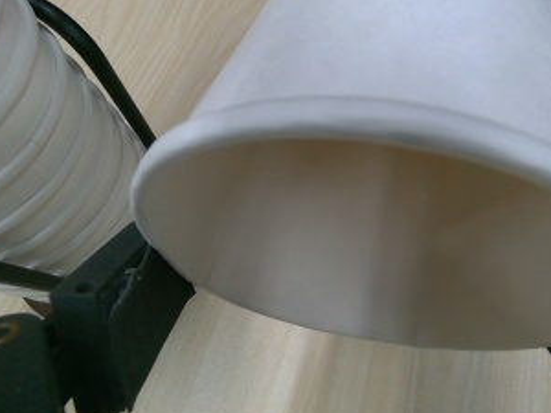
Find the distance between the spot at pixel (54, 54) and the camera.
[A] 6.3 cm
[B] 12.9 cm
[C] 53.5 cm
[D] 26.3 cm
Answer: [B] 12.9 cm
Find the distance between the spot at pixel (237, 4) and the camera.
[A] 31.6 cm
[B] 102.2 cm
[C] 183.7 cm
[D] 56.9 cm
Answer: [A] 31.6 cm
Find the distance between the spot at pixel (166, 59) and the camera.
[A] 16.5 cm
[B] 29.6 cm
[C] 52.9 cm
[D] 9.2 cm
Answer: [B] 29.6 cm
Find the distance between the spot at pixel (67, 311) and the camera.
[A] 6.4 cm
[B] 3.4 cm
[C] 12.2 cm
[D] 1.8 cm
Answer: [A] 6.4 cm
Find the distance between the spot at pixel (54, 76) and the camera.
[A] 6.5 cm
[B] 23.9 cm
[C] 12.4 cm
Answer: [C] 12.4 cm
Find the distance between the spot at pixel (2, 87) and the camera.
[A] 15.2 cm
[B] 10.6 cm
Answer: [B] 10.6 cm
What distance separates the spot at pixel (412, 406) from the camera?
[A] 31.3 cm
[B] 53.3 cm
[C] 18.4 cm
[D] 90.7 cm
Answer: [C] 18.4 cm
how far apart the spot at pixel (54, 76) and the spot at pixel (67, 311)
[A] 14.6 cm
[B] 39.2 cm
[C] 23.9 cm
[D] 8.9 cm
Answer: [D] 8.9 cm
